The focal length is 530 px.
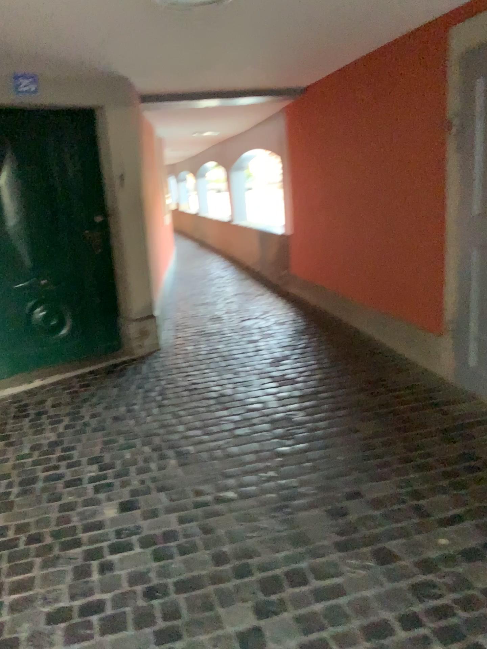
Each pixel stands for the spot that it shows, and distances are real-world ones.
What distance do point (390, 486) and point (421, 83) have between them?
7.89ft

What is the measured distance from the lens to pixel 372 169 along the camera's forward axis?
3.96 meters

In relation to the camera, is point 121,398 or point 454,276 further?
point 121,398

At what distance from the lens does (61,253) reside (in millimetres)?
4012

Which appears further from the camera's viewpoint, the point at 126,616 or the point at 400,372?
the point at 400,372

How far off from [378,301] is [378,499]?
221 cm

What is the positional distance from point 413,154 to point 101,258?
2415 millimetres

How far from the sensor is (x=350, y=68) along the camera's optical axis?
4125 millimetres

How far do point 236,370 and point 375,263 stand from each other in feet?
4.54

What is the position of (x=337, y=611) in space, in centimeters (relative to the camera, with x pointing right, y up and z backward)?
(30, -92, -166)

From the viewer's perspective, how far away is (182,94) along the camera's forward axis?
15.2 ft

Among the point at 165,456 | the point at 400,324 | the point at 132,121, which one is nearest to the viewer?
the point at 165,456

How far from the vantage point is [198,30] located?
2.71 metres

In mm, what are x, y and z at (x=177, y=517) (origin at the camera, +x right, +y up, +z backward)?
(-266, -820, -2189)

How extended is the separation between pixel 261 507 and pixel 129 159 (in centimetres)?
292

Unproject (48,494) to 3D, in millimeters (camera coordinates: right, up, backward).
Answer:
(-881, -803, -2422)

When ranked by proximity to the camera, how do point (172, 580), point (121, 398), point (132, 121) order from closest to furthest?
point (172, 580) < point (121, 398) < point (132, 121)

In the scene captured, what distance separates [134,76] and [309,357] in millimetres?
2413

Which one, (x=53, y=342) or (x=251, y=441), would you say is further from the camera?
(x=53, y=342)

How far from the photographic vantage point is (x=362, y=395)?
322cm

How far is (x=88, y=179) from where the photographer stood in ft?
13.4

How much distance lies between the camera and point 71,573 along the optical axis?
6.30 ft

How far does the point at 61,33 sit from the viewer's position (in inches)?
103
